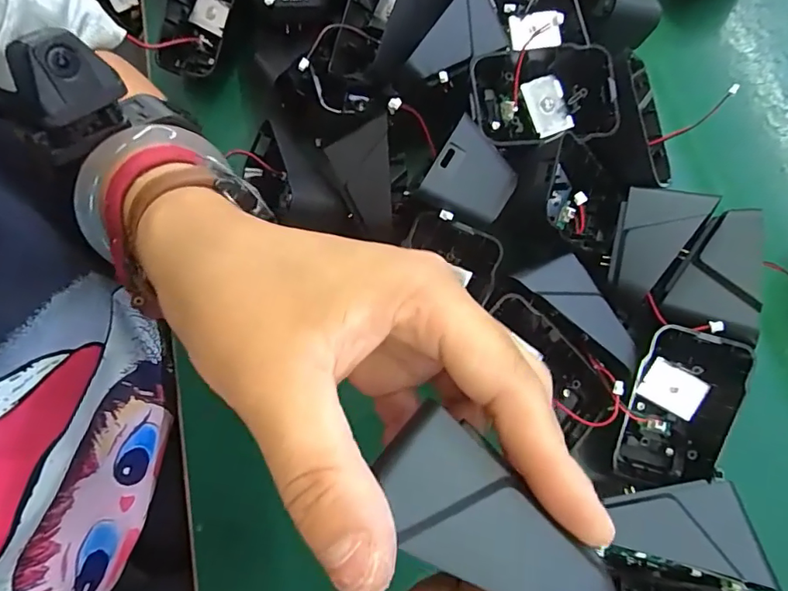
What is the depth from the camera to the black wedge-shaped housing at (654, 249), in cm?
22.8
